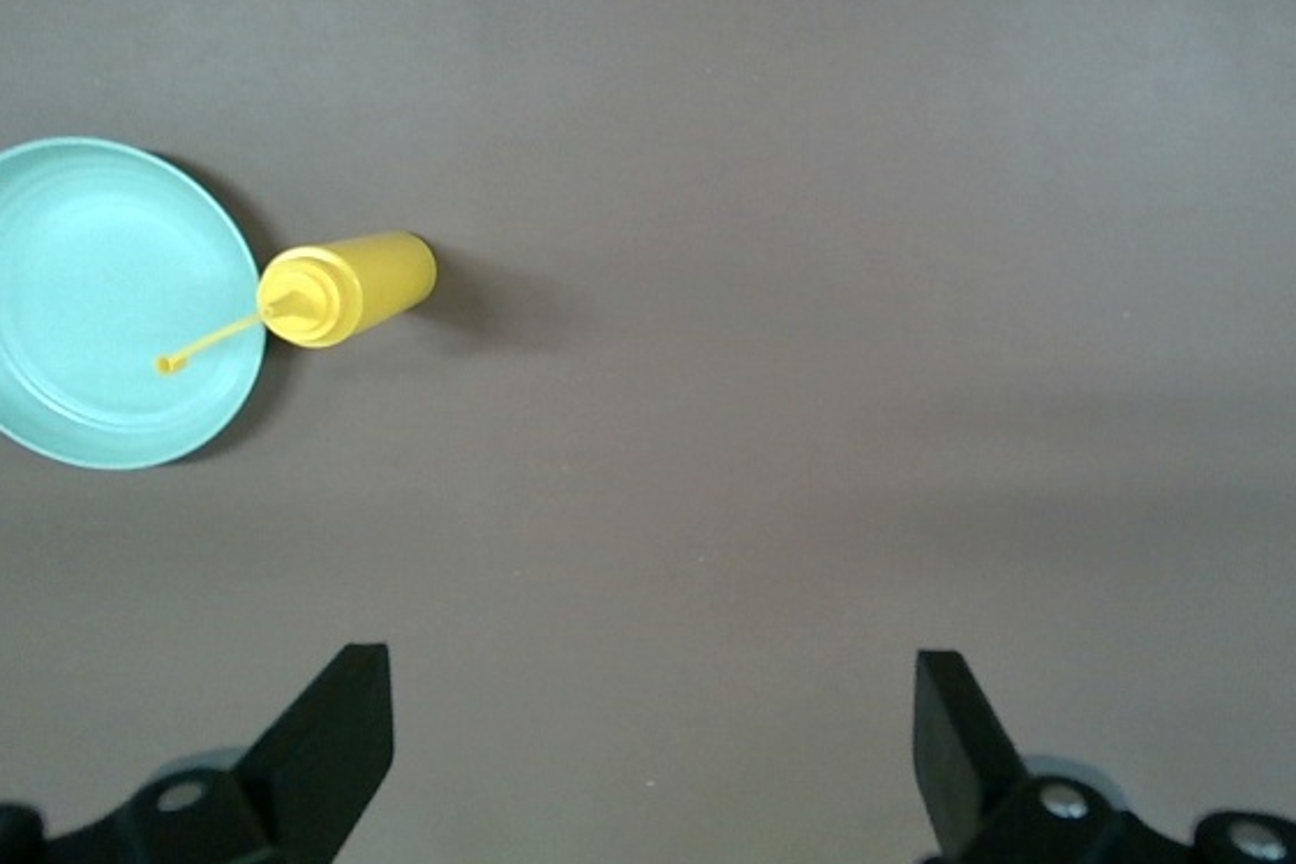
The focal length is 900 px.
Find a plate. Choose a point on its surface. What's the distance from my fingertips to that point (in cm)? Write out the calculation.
Where the fingertips would meet: pixel (660, 669), depth ≈ 16.4 cm
Plate: pixel (77, 306), depth ≈ 54.6 cm
Ahead = object depth - fingertip depth = 54.6 - 16.4 = 38.2 cm
Right of the fingertips ≈ -38.5 cm
Down from the fingertips ≈ -8.3 cm
Straight-line distance = √(ahead² + right² + down²) = √(38.2² + (-38.5)² + (-8.3)²) = 54.9 cm
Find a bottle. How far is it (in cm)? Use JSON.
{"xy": [354, 287], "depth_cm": 42.4}
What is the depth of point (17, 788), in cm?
61.0
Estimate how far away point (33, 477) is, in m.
0.571
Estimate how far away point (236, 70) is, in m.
0.527
